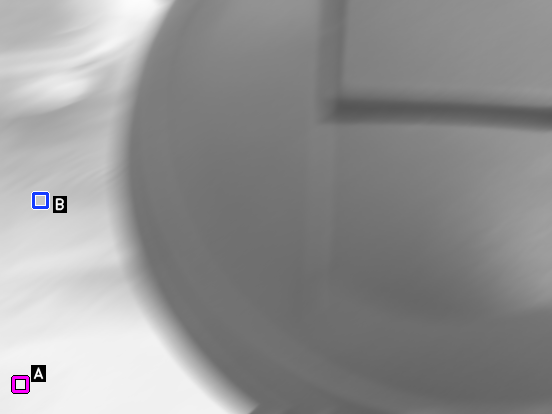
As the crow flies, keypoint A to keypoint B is 13.3 centimeters.
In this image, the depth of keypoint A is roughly 36.1 centimeters.
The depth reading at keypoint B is 40.3 centimeters.
